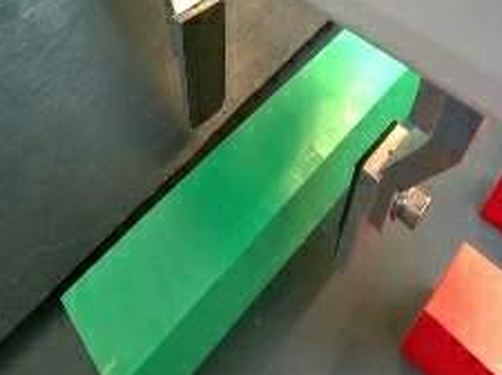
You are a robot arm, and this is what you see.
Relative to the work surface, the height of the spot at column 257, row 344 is 0 mm.
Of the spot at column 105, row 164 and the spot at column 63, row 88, the spot at column 105, row 164 is lower.
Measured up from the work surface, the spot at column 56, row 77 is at 49 mm.
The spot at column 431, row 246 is 0 mm above the work surface.
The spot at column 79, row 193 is 23 mm above the work surface.
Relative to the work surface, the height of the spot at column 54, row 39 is 56 mm.
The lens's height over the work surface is 146 mm.
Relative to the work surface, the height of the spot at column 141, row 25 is 46 mm.
